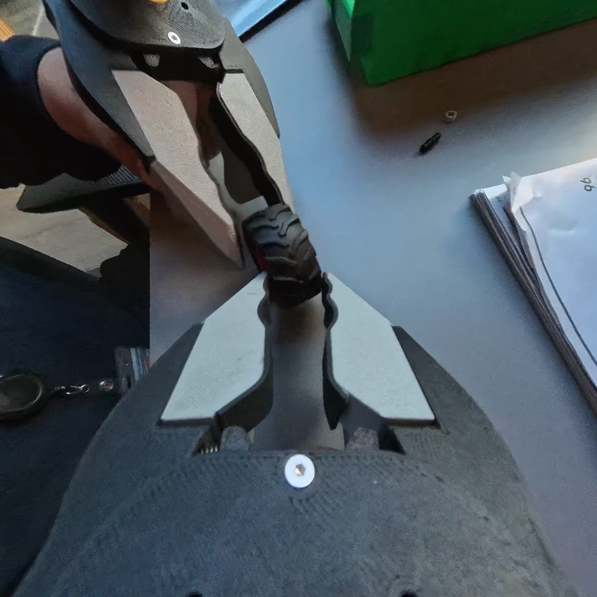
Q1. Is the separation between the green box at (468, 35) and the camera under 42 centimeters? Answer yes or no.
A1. yes

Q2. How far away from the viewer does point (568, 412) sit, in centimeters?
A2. Somewhere near 12.0 centimeters.

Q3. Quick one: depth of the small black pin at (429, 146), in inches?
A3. Roughly 7.0 inches from the viewpoint.

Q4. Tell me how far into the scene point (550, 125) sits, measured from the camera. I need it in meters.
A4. That's 0.170 meters.

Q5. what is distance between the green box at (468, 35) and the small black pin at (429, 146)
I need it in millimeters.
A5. Around 93 millimeters.

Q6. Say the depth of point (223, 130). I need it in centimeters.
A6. The camera is 14.9 centimeters from point (223, 130).

